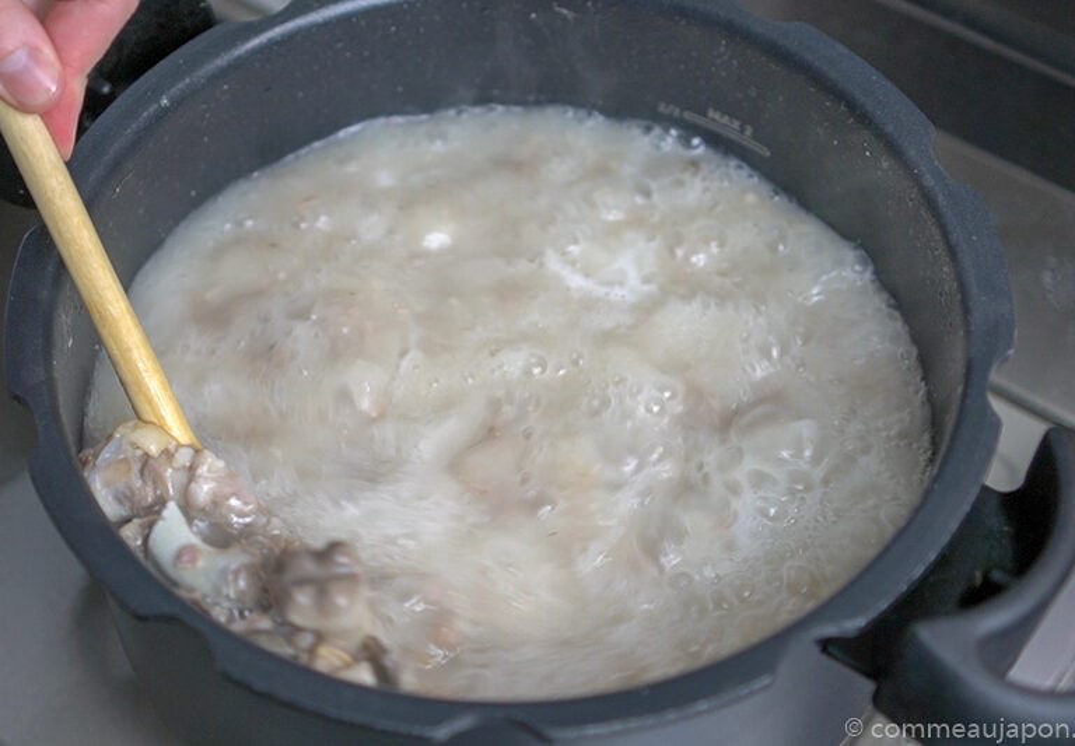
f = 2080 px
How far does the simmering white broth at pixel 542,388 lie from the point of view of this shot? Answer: Seen from the camera, the simmering white broth at pixel 542,388 lies at a depth of 537 mm.
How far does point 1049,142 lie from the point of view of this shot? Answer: Seen from the camera, point 1049,142 lies at a depth of 625 mm.
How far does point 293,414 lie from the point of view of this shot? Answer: Seen from the camera, point 293,414 lies at a depth of 531 mm.
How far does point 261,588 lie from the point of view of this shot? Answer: Seen from the camera, point 261,588 lies at a depth of 451 mm.
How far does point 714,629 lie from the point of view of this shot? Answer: Seen from the camera, point 714,629 lies at a depth of 483 mm.
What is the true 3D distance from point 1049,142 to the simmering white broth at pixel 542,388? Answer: The simmering white broth at pixel 542,388 lies at a distance from point 1049,142 of about 191 mm.
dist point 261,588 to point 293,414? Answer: The distance from point 261,588 to point 293,414 is 87 mm.
